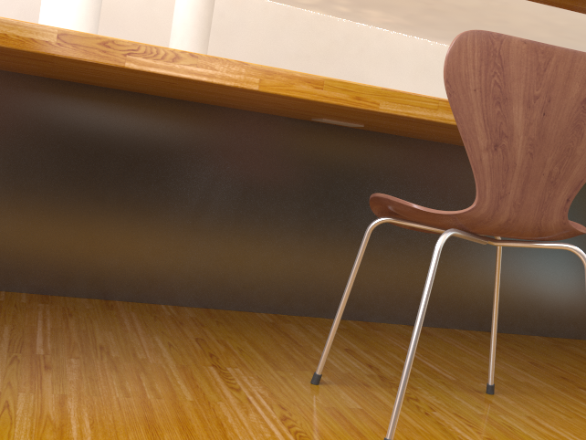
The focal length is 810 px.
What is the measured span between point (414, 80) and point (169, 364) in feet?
33.6

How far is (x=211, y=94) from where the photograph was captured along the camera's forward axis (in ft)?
5.81

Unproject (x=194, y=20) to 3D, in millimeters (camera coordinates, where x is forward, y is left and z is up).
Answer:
(8710, 1066, 2167)

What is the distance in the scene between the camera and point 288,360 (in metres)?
1.82

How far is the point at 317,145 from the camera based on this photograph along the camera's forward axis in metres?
2.30

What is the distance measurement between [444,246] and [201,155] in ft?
2.61

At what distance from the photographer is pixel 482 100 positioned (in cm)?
130

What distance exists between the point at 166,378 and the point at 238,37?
9.49 meters

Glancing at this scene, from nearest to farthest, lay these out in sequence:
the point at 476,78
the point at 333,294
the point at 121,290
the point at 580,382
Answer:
the point at 476,78 < the point at 580,382 < the point at 121,290 < the point at 333,294

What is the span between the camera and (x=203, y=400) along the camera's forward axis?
144 centimetres

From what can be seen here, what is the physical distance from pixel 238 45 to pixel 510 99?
9.63 metres

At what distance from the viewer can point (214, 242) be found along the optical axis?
7.35ft

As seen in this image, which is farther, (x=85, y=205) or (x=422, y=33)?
(x=422, y=33)

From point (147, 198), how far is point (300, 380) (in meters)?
0.75

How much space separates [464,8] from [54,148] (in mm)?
8197

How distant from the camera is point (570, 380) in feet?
6.65

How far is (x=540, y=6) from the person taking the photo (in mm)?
8751

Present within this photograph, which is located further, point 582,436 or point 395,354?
point 395,354

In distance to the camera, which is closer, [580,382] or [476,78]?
[476,78]

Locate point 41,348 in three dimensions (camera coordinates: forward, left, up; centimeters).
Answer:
(163, 50, -25)

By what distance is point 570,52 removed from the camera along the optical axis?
132cm

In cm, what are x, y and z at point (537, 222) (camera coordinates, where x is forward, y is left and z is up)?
(139, -42, 0)

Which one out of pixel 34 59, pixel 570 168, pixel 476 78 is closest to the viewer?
pixel 476 78
